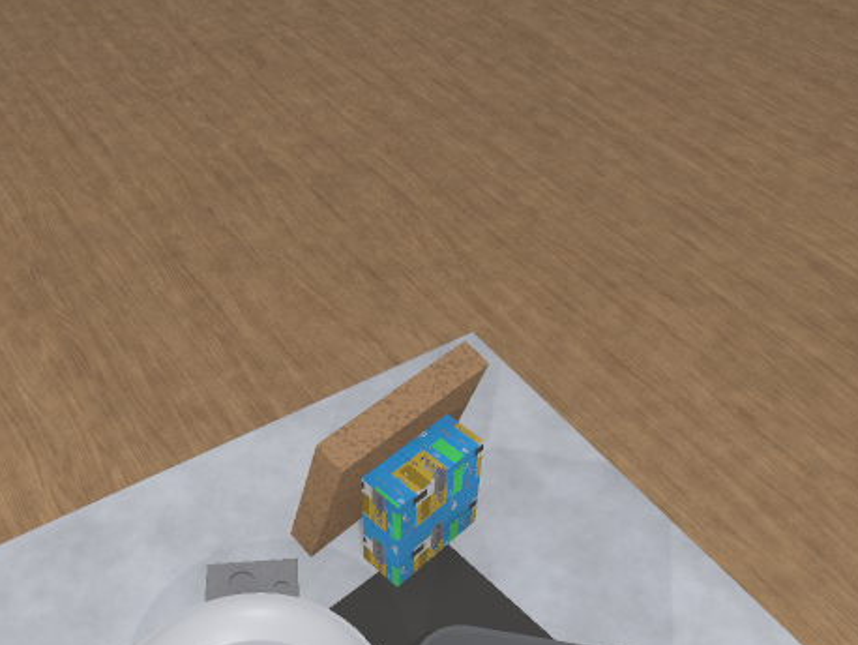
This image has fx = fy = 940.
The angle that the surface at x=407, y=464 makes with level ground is 0°.
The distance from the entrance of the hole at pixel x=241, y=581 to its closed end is 0.5 centimetres.
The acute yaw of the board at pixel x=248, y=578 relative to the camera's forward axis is 82°.
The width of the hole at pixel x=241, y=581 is 2.3 centimetres.
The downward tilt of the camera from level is 41°.
